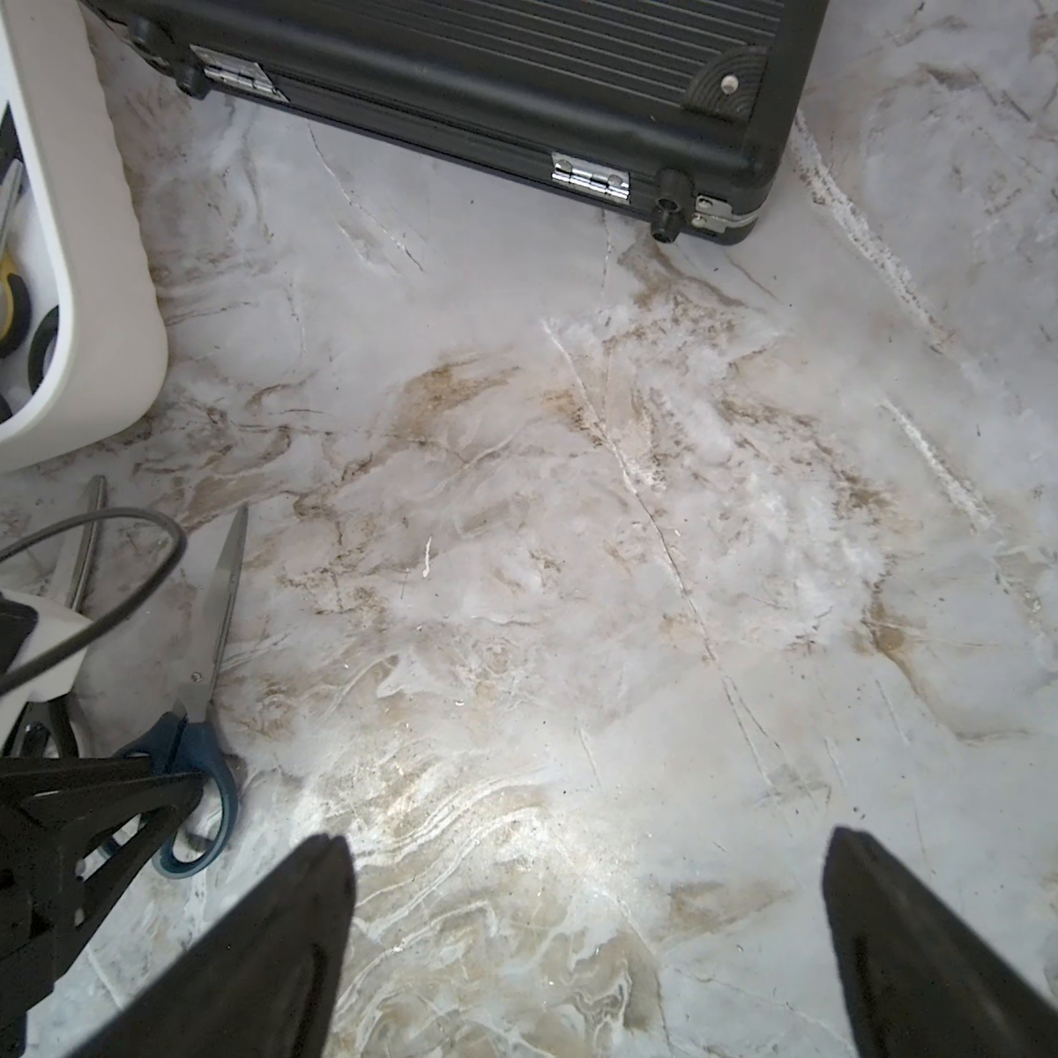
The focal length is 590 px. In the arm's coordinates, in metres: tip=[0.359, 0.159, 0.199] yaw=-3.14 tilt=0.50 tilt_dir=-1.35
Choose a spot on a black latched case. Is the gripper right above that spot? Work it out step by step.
Black latched case: at (630, 104)
Going straight down, the gripper lands at: (639, 651)
Gap right in the image ~ -0.002 m
Gap up in the image ~ 0.194 m
Image right, in the arm's axes = (cos(yaw), sin(yaw)) = (cos(-3.14), sin(-3.14)) = (-1.000, -0.002)
Image up, in the arm's axes = (-sin(yaw), cos(yaw)) = (0.002, -1.000)
Move = gap right * image right + gap up * image up = -0.002 * (-1.000, -0.002) + 0.194 * (0.002, -1.000) = (0.002, -0.194) m
Target = tip + move = (0.359, 0.159) + (0.002, -0.194) = (0.361, -0.035) m
Distance to move = sqrt(0.002**2 + (-0.194)**2) = 0.194 m
Lined up (within 0.02 m)? 0.194 >= 0.02, so no
